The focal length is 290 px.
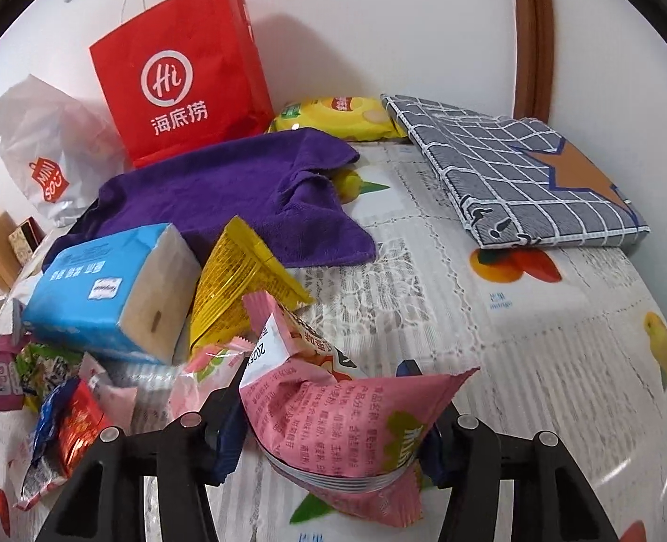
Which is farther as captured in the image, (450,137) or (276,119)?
(276,119)

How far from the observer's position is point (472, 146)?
0.955ft

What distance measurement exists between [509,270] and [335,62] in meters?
0.41

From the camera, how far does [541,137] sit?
305mm

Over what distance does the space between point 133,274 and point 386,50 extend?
1.555ft

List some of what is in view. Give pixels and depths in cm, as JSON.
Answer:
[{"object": "yellow chip bag", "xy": [338, 117], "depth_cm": 35.1}, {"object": "fruit-print tablecloth", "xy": [535, 347], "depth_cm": 13.7}, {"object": "folded grey checked cloth", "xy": [526, 174], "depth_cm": 24.6}, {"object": "crumpled pink snack bag", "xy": [362, 441], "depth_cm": 6.0}, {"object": "yellow packet", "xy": [240, 277], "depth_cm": 14.2}]

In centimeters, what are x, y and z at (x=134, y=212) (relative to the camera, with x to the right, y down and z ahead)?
(-26.3, -8.2, 31.2)

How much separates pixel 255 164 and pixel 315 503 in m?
0.35

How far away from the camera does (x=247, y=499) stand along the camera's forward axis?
0.10m

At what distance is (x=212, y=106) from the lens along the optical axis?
308 millimetres

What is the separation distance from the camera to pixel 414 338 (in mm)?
155

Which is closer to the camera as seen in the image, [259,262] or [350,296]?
[259,262]

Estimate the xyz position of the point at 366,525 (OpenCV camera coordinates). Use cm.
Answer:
(1.5, 10.7, 8.6)

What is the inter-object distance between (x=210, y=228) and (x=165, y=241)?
0.116ft

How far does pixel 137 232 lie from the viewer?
16.5cm

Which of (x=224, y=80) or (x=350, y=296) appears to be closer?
(x=350, y=296)

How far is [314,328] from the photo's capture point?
6.63 inches

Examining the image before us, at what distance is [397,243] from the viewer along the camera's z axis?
210 mm
